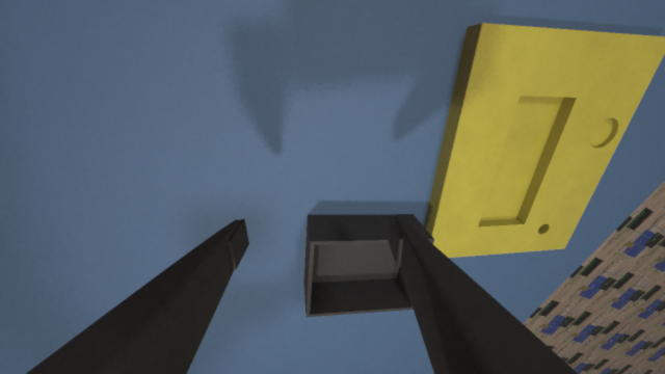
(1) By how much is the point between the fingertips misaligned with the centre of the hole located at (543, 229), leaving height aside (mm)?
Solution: 247 mm
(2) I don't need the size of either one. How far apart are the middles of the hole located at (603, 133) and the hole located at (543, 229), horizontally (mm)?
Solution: 100 mm
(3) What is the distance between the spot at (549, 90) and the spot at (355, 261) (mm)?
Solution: 218 mm
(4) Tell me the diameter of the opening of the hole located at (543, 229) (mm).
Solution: 12 mm
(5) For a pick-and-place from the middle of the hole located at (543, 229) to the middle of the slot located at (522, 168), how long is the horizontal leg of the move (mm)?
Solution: 85 mm
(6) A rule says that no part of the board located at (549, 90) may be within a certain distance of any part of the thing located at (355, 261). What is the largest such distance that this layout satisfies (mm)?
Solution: 14 mm
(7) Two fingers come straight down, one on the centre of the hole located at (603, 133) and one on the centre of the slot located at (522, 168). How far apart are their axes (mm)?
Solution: 76 mm
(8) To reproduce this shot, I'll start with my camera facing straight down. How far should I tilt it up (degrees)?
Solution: 26°
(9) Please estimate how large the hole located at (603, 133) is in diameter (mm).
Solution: 27 mm
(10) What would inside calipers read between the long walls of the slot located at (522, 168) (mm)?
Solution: 52 mm
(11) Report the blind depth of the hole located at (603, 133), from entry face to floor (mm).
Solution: 4 mm
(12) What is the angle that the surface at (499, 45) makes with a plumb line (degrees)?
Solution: 90°
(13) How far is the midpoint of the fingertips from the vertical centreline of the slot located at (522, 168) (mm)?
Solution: 189 mm
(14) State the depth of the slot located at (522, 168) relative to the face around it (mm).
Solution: 11 mm
